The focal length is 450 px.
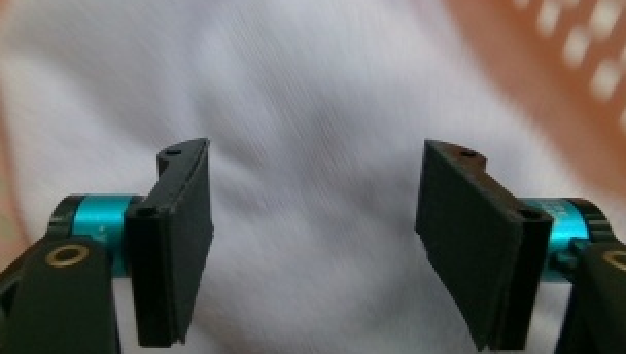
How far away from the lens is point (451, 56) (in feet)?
0.682

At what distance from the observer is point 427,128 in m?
0.194

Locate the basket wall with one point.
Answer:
(577, 19)

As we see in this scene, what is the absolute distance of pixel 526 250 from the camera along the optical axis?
2.97 inches

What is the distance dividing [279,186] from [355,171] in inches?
1.26

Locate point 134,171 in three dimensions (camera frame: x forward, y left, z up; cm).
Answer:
(18.4, 7.6, 0.2)

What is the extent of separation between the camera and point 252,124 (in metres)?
0.190

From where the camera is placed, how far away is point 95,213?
78mm

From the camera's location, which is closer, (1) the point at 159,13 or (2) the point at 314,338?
(2) the point at 314,338

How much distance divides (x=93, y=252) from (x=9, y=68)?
0.534 ft

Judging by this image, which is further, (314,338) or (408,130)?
(408,130)

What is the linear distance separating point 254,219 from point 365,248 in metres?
0.045

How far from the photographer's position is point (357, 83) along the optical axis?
190 mm

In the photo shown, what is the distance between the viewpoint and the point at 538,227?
0.244ft

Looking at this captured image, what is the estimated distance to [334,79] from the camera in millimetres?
190

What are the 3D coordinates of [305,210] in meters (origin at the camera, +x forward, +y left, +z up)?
(0.184, 0.003, -0.014)

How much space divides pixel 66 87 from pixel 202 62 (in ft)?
0.201

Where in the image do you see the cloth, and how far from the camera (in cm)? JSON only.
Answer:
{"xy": [299, 50], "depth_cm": 19.1}
